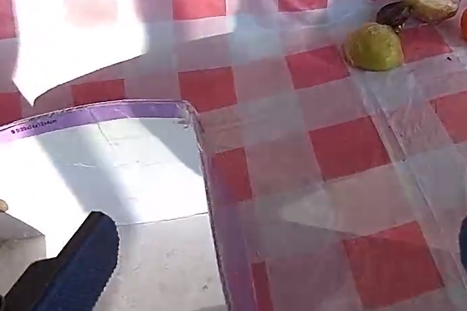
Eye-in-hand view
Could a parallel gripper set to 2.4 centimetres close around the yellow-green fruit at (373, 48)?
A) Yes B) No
B
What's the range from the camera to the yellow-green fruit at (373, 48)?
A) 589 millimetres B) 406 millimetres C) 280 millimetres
B
